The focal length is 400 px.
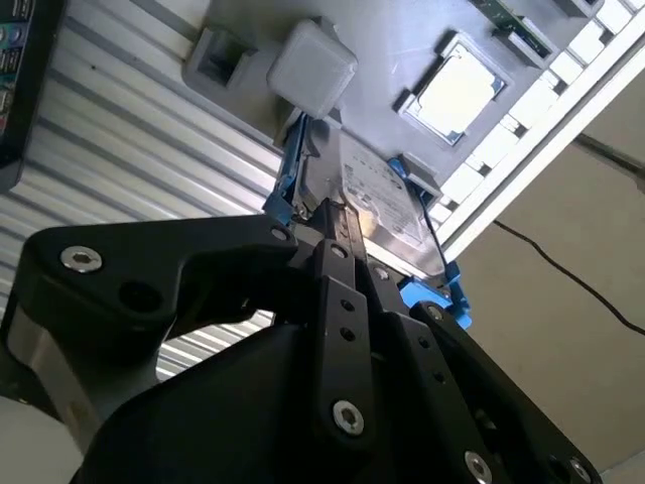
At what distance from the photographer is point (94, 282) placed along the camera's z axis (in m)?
0.07

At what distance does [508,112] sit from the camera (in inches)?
11.99

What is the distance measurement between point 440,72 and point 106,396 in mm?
277

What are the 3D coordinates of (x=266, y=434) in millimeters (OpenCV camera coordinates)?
(-9, 29, 62)

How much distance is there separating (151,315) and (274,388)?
0.080 ft

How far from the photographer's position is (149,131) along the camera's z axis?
310 mm

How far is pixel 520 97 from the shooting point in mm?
295

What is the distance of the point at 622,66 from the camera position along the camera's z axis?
29.2cm

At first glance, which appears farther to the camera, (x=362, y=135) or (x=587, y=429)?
(x=587, y=429)

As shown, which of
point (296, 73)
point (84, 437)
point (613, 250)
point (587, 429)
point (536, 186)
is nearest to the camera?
point (84, 437)

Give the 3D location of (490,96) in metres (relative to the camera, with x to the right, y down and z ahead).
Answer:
(0.118, -0.105, 0.279)

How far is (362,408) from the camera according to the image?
6.6cm

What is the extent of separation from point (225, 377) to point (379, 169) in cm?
23.5

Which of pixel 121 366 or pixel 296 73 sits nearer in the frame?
pixel 121 366

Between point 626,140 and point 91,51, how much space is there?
54.21 inches

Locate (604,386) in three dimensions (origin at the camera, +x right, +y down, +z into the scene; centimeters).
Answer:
(126.6, 63.5, 177.5)

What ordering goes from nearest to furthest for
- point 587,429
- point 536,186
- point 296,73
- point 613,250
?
1. point 296,73
2. point 536,186
3. point 613,250
4. point 587,429

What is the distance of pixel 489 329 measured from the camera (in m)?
1.57

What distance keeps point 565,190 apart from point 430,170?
3.741ft

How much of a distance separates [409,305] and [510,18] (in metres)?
0.19

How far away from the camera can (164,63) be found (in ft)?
0.93

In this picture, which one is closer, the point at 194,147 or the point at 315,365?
the point at 315,365

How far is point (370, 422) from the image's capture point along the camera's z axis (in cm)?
6.4
